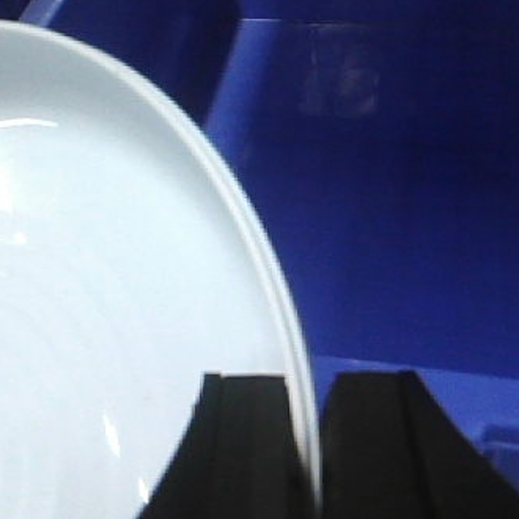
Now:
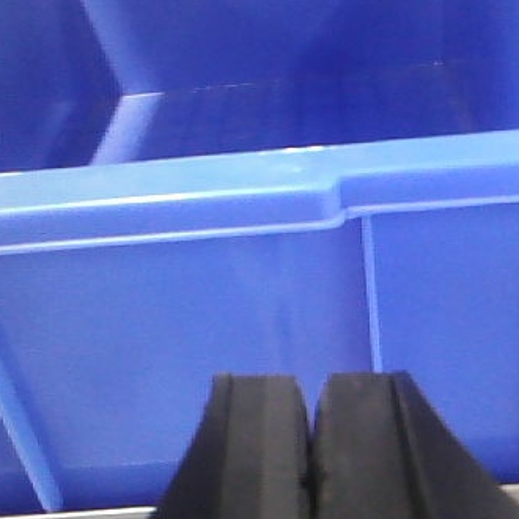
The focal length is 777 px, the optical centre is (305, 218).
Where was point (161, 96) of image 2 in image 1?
[279, 24]
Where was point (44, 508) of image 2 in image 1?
out of view
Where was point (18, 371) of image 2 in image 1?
hidden
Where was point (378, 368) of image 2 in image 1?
hidden
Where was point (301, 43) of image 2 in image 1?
out of view
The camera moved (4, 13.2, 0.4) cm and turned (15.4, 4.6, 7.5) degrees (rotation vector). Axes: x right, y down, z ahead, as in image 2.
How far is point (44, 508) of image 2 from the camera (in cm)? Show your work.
Same point in image 1: out of view, so can't triangulate
Depth by eye ≈ 30.3 cm
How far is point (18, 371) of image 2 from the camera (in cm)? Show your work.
Same point in image 1: hidden, so can't triangulate
Depth by eye ≈ 26.9 cm
